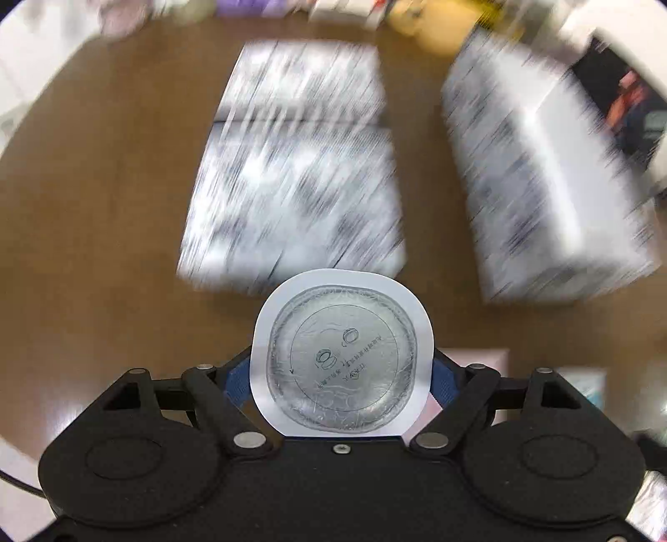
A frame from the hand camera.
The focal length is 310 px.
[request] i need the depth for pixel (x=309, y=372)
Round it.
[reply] 0.12 m or so.
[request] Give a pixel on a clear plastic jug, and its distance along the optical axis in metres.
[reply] I don't see any clear plastic jug in this image.
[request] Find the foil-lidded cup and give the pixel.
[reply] (x=342, y=355)
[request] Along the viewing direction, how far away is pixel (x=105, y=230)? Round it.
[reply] I'd estimate 0.24 m.
